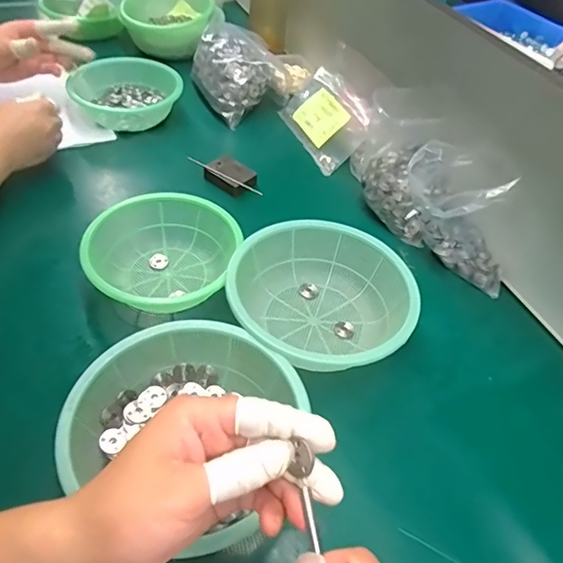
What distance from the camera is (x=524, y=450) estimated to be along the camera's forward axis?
46.1 cm

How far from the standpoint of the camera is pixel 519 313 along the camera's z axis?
1.898ft

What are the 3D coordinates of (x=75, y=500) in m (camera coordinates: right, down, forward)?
(-0.110, 0.117, 0.265)

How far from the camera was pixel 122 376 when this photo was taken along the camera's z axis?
438 mm

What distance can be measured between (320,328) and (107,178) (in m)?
0.421

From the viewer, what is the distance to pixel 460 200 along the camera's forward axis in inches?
20.06

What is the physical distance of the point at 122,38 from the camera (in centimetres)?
100.3

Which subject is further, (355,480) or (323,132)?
(323,132)

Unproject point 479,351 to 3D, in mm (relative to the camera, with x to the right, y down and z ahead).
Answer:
(214, 76, 537)

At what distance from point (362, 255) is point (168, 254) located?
22.9 centimetres

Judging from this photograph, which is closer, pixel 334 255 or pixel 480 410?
pixel 480 410

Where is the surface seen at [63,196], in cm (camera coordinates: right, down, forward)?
(-30.6, -11.9, 69.8)

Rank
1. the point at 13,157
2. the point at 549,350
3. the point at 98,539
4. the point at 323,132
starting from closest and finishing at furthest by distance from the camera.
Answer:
the point at 98,539 < the point at 549,350 < the point at 13,157 < the point at 323,132

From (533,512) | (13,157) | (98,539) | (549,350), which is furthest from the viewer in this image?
(13,157)

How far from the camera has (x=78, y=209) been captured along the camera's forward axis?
0.719 meters

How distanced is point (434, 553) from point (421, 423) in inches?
4.42

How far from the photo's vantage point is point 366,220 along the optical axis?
2.211 feet

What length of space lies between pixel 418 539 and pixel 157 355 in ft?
0.885

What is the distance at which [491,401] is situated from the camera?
0.494m

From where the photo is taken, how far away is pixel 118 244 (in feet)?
1.877

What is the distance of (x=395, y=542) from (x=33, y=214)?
586 mm

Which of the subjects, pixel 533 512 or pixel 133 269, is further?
pixel 133 269

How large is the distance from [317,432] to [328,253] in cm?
32.6
